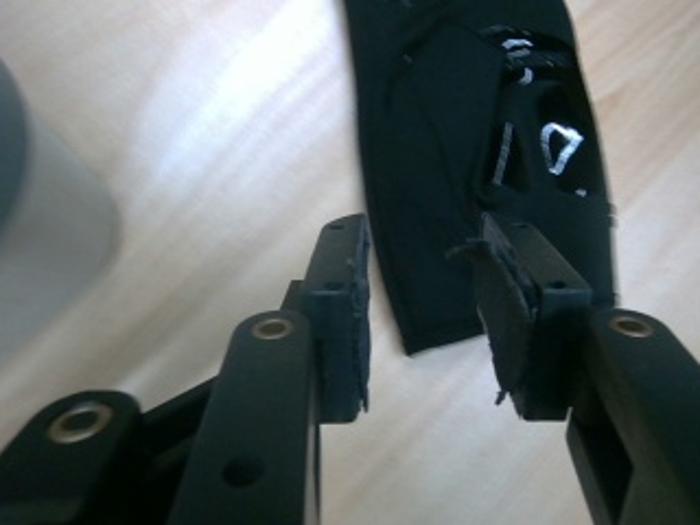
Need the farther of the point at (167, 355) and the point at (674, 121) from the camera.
The point at (674, 121)
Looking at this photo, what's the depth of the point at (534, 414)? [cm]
About 8.5 cm
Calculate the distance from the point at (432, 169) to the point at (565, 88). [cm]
About 6.8 cm
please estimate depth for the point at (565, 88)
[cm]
About 18.8 cm
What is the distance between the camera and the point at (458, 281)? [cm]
About 17.6 cm
